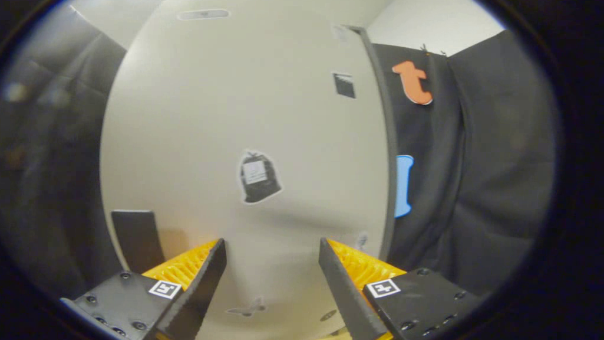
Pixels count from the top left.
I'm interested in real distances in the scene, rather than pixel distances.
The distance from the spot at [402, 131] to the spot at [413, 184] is 9.8 inches.
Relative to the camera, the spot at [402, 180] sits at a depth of 28.0 inches.
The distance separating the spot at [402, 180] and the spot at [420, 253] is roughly 17.7 inches.
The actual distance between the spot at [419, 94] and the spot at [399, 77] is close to 4.9 inches.
